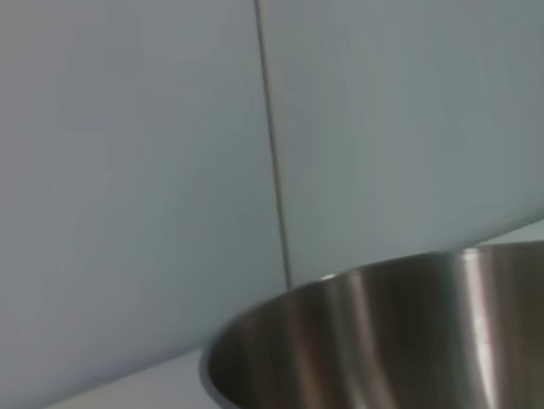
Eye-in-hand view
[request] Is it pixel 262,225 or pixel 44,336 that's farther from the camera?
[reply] I'd go with pixel 262,225.
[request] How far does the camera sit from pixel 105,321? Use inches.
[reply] It's about 24.3 in away.
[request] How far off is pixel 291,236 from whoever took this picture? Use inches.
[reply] Approximately 28.5 in.
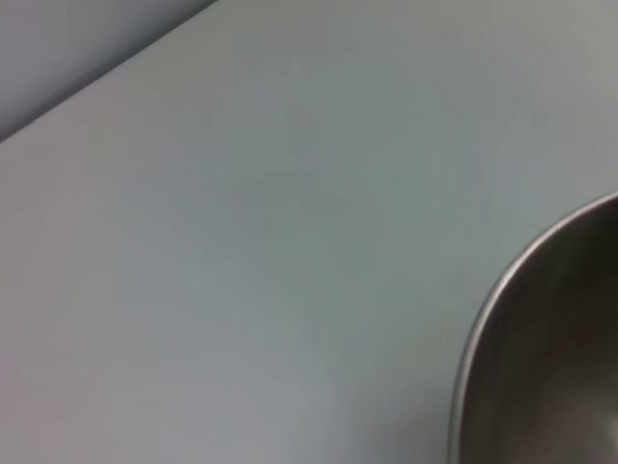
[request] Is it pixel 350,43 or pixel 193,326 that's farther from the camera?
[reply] I'd go with pixel 350,43.
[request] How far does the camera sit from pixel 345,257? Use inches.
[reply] It's about 12.1 in away.
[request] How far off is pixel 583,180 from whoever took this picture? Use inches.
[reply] Approximately 13.3 in.
